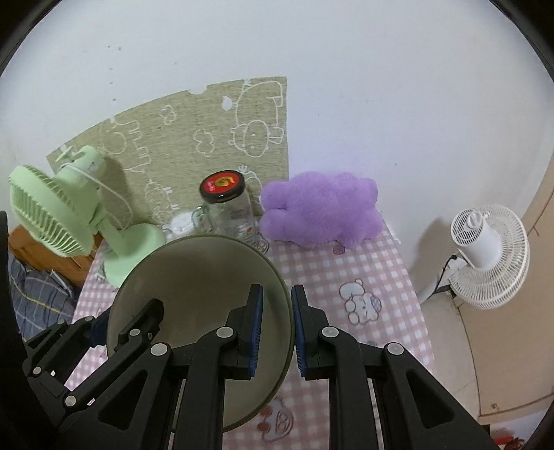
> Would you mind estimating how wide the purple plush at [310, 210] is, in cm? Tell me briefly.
The width of the purple plush at [310, 210] is 12.2 cm.
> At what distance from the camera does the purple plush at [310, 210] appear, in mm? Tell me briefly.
The purple plush at [310, 210] appears at a camera distance of 345 mm.
